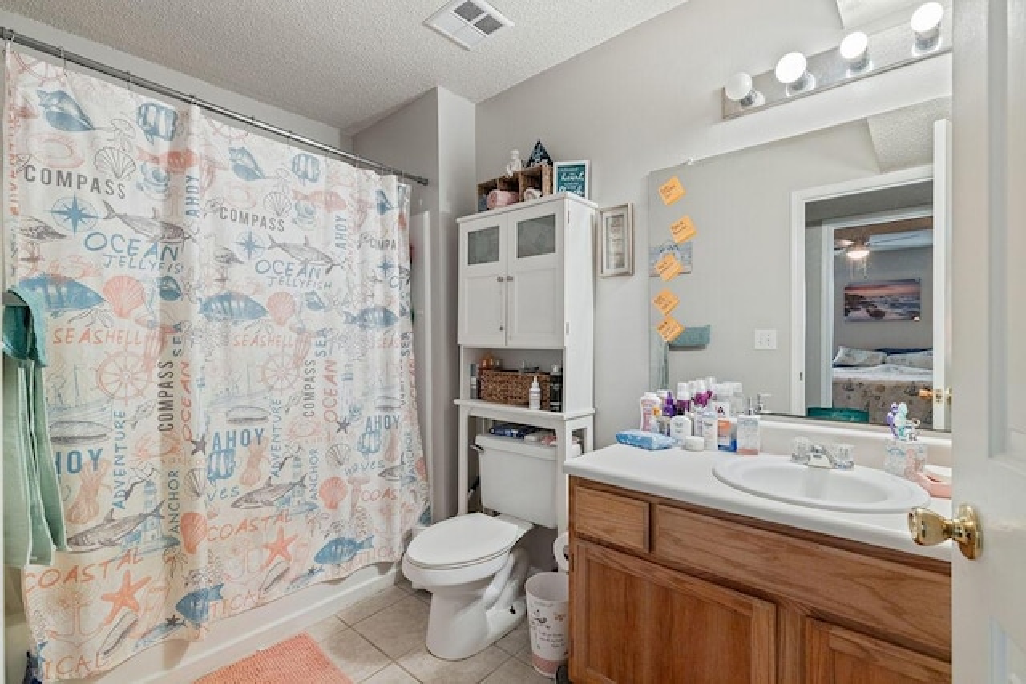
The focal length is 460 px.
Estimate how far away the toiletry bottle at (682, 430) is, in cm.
162.0
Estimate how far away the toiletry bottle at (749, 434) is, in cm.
150.7
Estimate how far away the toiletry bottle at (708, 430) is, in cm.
157.5
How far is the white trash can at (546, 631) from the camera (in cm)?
166.9
